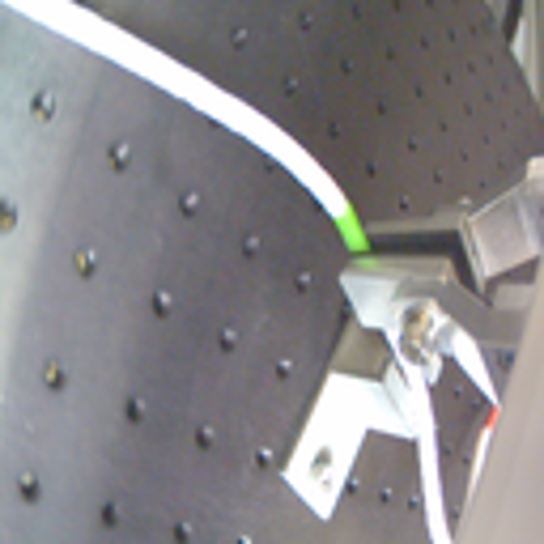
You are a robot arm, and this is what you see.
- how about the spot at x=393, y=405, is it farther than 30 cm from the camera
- nope
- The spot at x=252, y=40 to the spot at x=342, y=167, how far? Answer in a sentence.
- It comes to 5.3 cm.
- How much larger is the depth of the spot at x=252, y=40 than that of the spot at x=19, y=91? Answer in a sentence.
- It's 4.8 cm deeper.
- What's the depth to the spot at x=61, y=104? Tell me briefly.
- Approximately 11.3 cm.
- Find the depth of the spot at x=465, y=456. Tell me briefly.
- Roughly 23.7 cm from the viewpoint.
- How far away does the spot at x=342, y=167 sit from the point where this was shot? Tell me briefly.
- Looks like 17.8 cm.
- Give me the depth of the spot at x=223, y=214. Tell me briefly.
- Approximately 14.4 cm.
